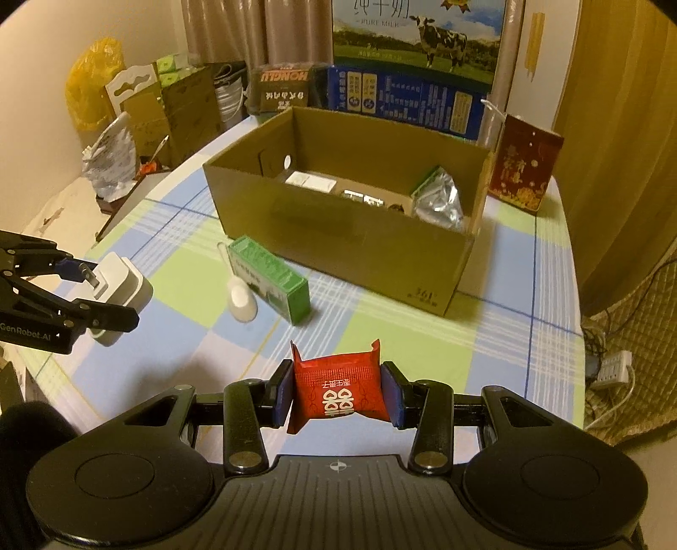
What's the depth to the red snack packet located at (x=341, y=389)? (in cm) 12.8 centimetres
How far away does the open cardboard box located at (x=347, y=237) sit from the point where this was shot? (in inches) 13.2 inches
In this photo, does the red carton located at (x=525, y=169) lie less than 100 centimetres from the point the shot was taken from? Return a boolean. True
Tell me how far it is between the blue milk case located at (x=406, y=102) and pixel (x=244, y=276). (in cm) 38.7 centimetres
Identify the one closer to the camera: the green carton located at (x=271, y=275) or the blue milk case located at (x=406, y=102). The green carton
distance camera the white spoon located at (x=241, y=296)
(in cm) 36.8 centimetres
